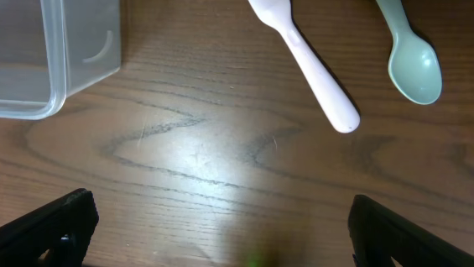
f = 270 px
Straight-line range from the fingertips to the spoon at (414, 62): 19.4 centimeters.
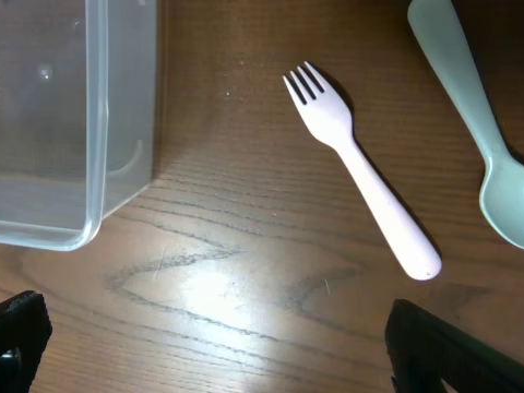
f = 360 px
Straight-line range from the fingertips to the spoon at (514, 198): 20.8 centimeters.
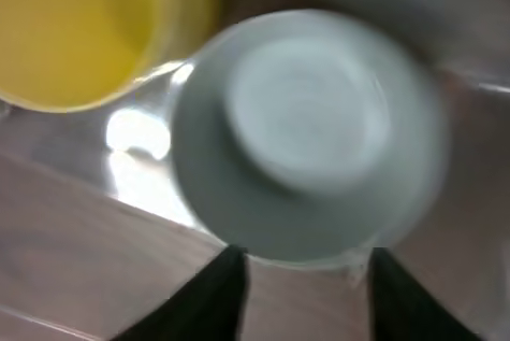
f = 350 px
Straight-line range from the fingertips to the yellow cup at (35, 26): 13.4 centimeters.
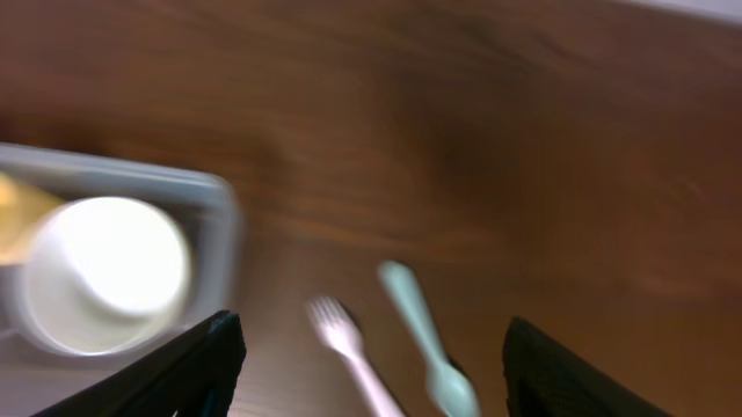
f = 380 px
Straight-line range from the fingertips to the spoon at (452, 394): 30.3 centimeters.
